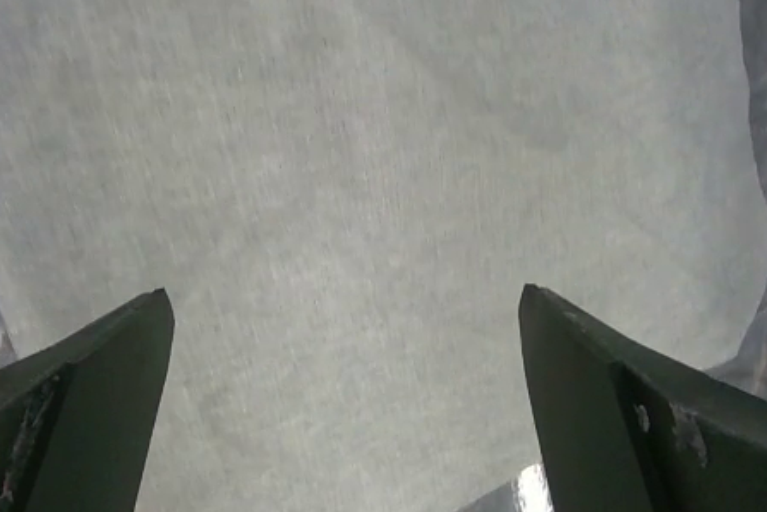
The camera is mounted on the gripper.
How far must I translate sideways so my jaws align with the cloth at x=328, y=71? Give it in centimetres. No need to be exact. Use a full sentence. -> The left/right gap between the gripper fingers and the cloth measures 1 cm to the left.
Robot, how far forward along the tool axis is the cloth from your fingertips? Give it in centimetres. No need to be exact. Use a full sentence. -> In the gripper's forward direction, the gap from the tips to the cloth measures 19 cm.
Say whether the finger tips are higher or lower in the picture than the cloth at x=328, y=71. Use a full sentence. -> The finger tips are lower in the picture.
